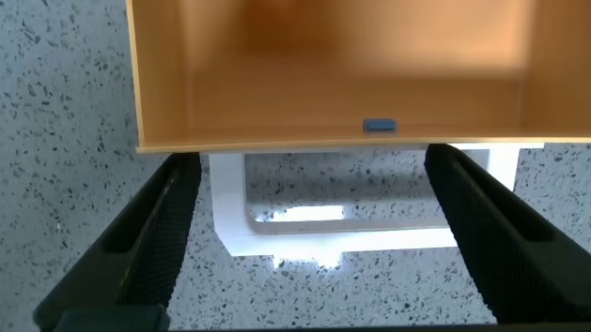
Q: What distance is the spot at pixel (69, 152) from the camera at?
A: About 16.8 centimeters.
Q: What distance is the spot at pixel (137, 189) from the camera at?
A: About 17.6 centimeters.
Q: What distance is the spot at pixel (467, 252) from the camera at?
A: About 9.4 centimeters.
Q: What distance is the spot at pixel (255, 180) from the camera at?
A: About 18.1 centimeters.
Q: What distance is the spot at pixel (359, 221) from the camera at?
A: About 18.5 centimeters.
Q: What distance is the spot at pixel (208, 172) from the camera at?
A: About 17.8 centimeters.
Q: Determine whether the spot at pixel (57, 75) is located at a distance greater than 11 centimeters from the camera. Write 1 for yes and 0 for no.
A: 1
